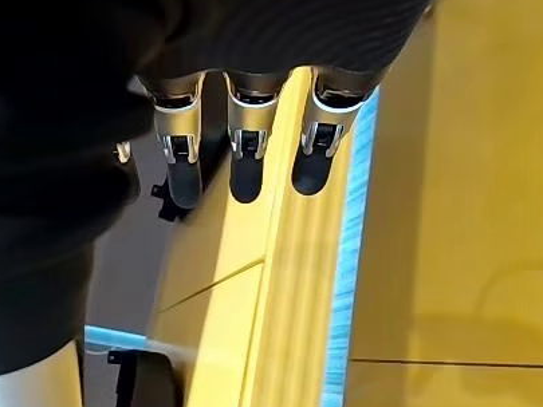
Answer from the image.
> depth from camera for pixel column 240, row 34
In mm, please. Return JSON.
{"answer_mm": 79}
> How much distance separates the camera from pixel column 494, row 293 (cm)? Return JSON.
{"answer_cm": 35.5}
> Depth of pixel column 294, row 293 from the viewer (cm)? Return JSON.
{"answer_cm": 22.2}
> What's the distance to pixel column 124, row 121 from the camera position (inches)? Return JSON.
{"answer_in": 2.3}
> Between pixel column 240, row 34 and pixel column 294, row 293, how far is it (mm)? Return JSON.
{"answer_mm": 164}
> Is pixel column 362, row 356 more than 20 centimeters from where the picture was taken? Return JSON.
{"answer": true}
